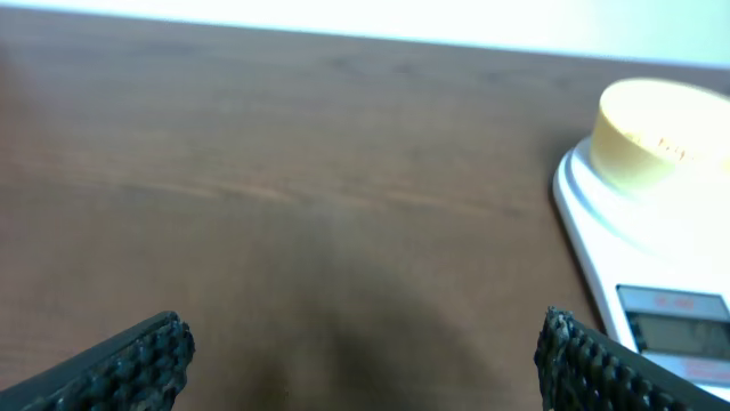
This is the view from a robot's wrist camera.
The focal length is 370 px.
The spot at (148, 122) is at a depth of 34.5 centimeters.
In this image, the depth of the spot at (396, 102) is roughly 40.5 centimeters.
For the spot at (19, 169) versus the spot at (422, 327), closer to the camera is the spot at (422, 327).
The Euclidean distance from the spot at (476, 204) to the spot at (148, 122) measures 30.6 centimeters.
